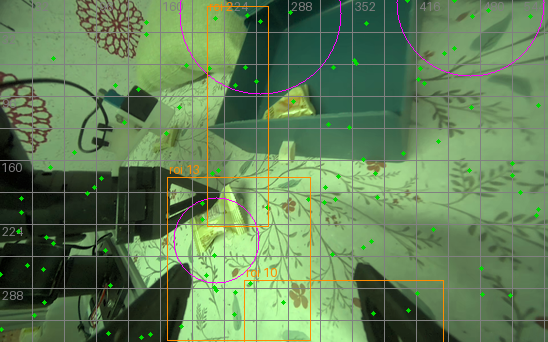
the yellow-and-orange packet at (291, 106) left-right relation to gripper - right
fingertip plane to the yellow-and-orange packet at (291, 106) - 154 mm
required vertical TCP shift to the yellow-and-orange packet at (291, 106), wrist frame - 50 mm up
